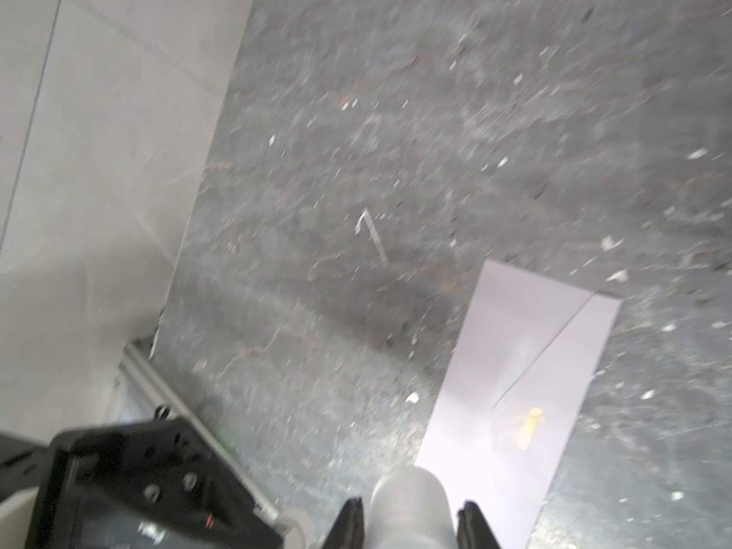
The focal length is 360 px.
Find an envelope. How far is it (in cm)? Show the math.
Pixel: (539, 324)
Edge pixels: (441, 387), (569, 435)
Apparent span = √((569 − 441)² + (435 − 387)²) = 137 px
Physical span ≈ 10.9 cm
Distance = focal length × physical span ÷ apparent span = 360 × 10.9 ÷ 137 = 28.6 cm
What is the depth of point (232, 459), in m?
0.470
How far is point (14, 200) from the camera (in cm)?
48.6
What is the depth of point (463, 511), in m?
0.086
